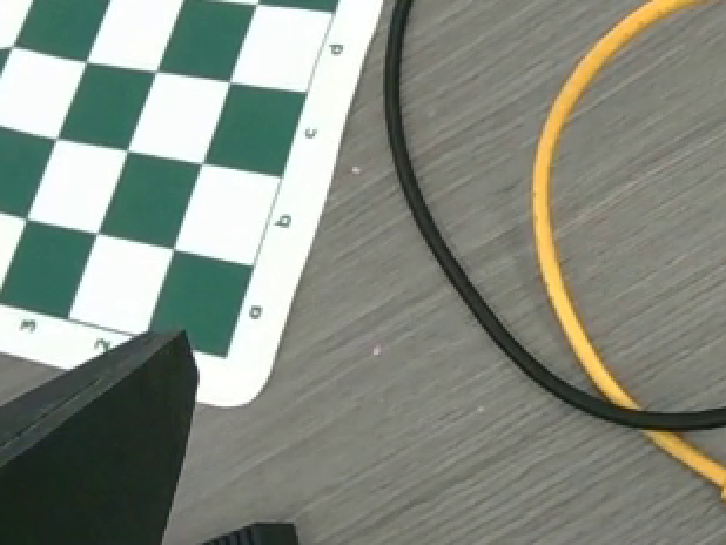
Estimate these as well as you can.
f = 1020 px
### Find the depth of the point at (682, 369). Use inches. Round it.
That's 13 in.

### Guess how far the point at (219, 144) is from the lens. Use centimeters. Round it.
About 42 cm from the camera.

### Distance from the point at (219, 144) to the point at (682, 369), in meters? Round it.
About 0.21 m apart.

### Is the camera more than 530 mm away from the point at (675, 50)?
No

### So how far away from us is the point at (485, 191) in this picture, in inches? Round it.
It's roughly 15 in from the lens.

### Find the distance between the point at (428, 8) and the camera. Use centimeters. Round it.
About 41 cm.

